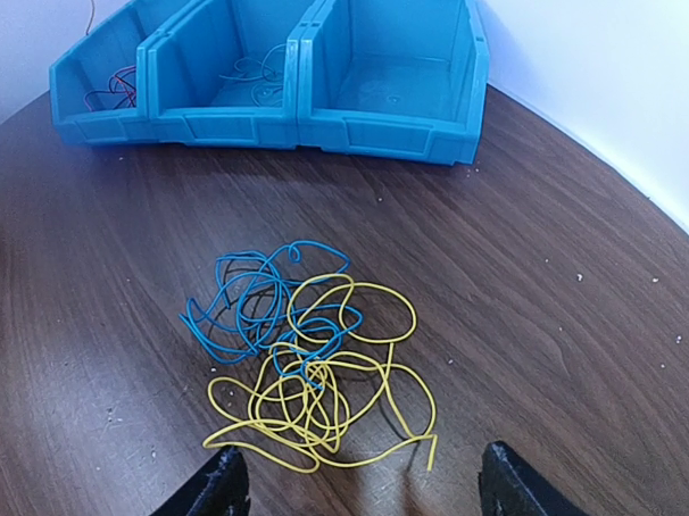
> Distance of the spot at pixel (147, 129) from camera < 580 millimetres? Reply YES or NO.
YES
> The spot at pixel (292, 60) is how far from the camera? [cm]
28.4 centimetres
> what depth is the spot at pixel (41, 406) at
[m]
0.230 metres
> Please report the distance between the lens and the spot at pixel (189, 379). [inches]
9.7 inches
